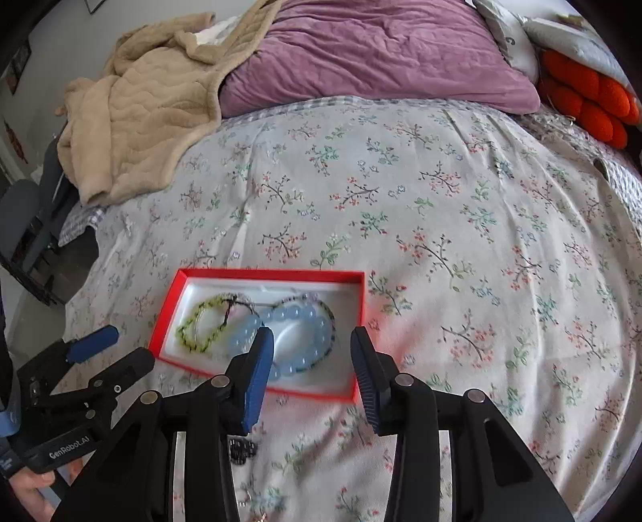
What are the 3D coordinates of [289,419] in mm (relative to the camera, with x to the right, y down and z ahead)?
(-20, 122, 177)

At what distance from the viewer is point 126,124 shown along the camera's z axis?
1.580 feet

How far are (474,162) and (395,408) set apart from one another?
12.99 inches

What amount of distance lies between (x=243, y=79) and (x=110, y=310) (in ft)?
1.876

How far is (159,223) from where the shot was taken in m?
0.385

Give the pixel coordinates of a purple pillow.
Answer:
[373,52]

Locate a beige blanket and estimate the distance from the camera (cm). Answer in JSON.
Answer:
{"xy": [141, 105], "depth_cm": 47.9}

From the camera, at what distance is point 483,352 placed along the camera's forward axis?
166 mm

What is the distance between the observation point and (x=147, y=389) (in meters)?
0.207

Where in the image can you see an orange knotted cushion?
(590, 100)

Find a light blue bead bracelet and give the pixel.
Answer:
(317,349)

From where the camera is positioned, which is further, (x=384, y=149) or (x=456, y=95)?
(x=456, y=95)

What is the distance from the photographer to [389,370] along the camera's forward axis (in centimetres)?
8.3

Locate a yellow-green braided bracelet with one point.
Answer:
[189,329]

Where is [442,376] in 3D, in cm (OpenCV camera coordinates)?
(10.3, 8.3, 16.5)

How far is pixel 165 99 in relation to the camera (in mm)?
428

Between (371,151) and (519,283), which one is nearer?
(519,283)

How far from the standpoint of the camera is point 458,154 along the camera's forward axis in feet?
0.872

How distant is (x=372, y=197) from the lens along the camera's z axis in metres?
0.284

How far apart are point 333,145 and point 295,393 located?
310 mm

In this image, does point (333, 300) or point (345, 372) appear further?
point (333, 300)

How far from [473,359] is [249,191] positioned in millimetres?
339
